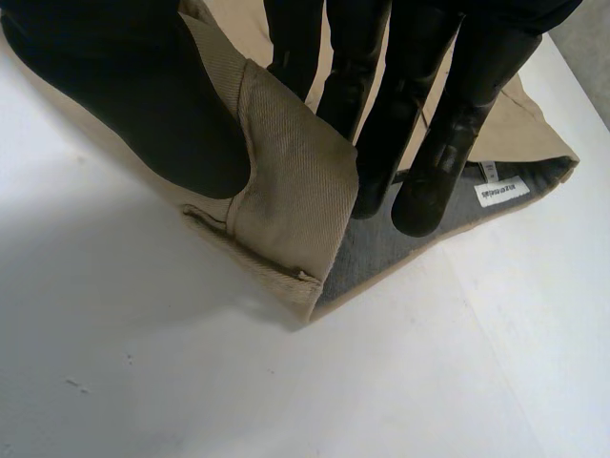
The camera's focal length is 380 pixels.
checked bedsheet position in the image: not in the image
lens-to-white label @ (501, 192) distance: 30 centimetres
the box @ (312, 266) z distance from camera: no box visible
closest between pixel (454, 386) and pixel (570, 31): pixel (454, 386)
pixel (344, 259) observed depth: 19 centimetres
